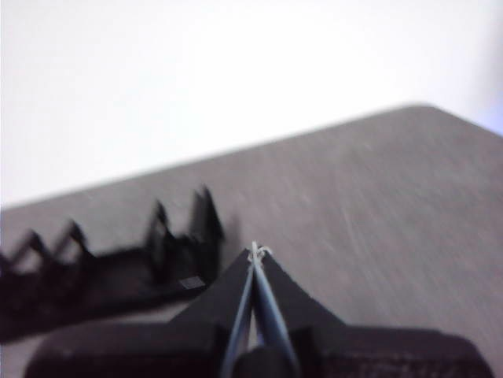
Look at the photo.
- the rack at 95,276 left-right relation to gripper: Left
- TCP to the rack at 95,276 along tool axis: 27.6 centimeters
